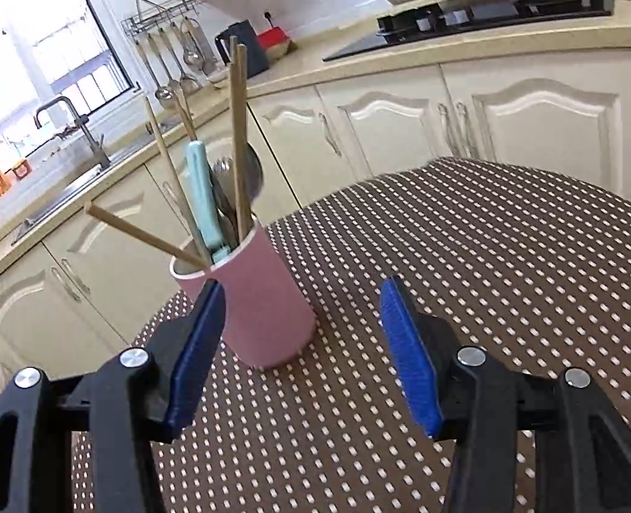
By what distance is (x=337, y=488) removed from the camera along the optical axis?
20.1 centimetres

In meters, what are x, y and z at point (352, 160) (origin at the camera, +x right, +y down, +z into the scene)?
(0.105, -0.270, 1.044)

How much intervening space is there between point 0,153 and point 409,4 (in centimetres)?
171.9

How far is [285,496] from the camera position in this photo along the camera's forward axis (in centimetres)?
20.6

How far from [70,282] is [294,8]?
4.828 feet

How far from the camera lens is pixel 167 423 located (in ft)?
0.227

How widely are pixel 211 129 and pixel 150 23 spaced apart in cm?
77.0

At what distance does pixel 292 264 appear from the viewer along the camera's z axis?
0.406 metres

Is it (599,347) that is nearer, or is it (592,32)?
(599,347)

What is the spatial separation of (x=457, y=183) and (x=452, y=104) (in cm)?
37.4

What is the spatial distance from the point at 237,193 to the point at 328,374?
5.94 inches

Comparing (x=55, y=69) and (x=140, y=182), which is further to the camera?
(x=55, y=69)

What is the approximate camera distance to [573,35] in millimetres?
397

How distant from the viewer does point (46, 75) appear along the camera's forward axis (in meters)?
1.233

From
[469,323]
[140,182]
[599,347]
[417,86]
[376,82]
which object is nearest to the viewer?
[599,347]

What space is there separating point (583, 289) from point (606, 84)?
0.428m

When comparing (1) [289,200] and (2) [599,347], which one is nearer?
(2) [599,347]

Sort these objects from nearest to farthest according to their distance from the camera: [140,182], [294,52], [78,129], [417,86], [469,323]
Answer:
[469,323] < [417,86] < [140,182] < [78,129] < [294,52]

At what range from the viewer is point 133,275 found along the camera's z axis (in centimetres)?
112.2

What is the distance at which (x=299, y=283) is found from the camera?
379 mm

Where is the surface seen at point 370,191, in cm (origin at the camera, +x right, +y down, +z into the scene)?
(6.8, -8.0, 45.8)

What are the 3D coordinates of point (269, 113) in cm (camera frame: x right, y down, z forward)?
(-15.1, -46.8, 117.3)

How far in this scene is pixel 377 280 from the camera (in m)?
0.334
